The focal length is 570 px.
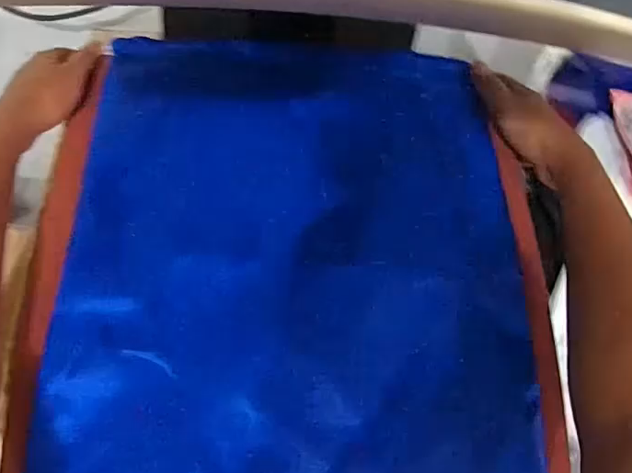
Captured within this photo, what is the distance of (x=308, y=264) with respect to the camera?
392 mm

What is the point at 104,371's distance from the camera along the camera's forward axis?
32.9 centimetres

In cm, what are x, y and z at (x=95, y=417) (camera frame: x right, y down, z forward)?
(-13.2, 11.2, 31.5)

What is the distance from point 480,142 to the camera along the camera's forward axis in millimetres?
487

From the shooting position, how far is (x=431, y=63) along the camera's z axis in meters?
0.54

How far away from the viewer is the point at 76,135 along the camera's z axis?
42.0cm

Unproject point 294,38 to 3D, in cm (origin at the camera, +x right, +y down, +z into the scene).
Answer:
(-1.7, -19.3, 53.2)

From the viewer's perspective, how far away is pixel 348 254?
1.324ft

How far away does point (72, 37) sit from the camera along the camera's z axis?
2.256 ft

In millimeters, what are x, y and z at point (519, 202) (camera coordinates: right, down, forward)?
(173, -28, 460)

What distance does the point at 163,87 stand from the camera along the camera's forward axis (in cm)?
45.3

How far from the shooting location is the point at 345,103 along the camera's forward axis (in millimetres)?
482
